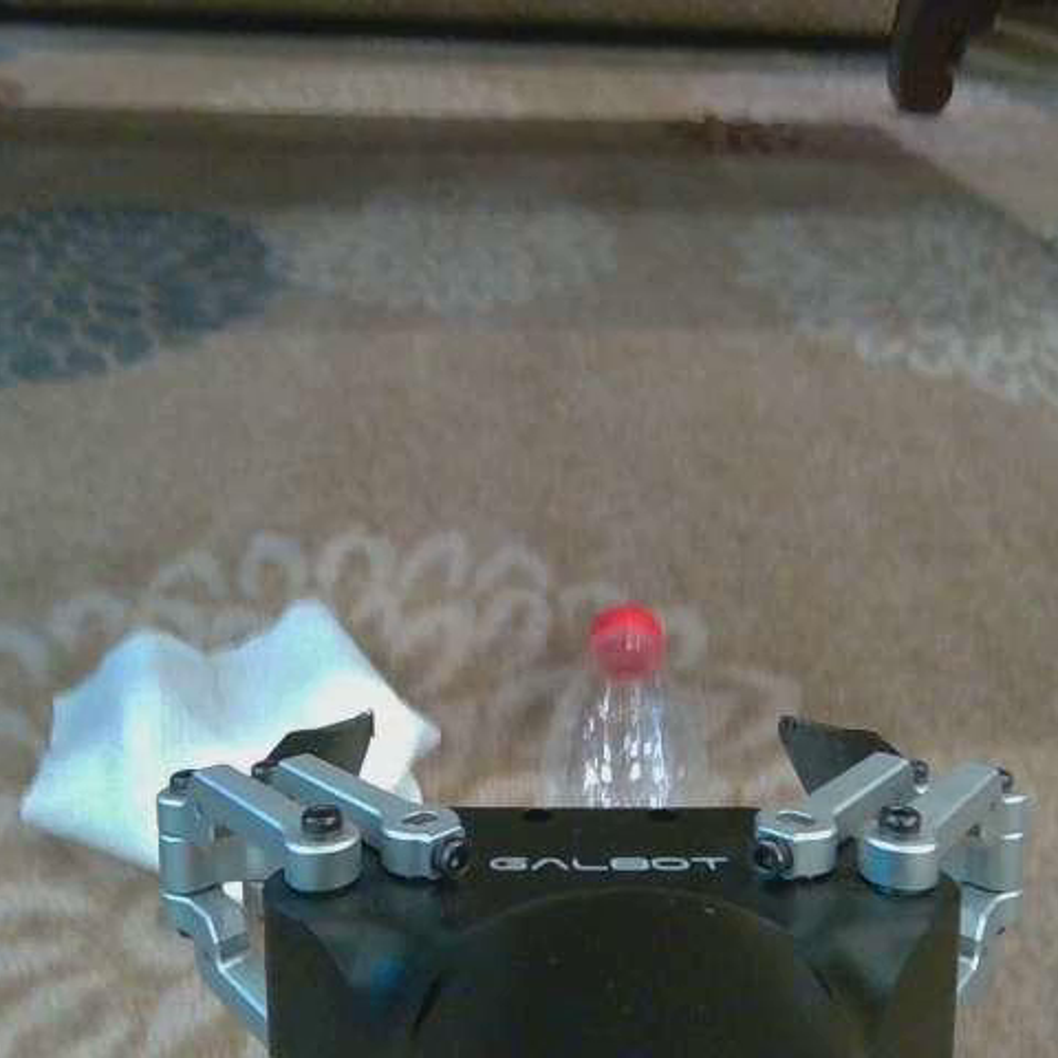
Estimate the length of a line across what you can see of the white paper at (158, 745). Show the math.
Real size ≈ 14.2 cm
Opposite edges: (31, 782), (383, 682)
Size in the image = √((383 - 31)² + (782 - 682)²) = 366 px
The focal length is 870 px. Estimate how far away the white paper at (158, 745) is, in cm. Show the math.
Depth = focal length · real size / size in the image = 870 · 14.2 / 366 = 33.8 cm
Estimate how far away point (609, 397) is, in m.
0.60
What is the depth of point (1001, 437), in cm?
58.1
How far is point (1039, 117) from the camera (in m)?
1.34
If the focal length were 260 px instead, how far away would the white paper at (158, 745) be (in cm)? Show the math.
Depth = focal length · real size / size in the image = 260 · 14.2 / 366 = 10.1 cm
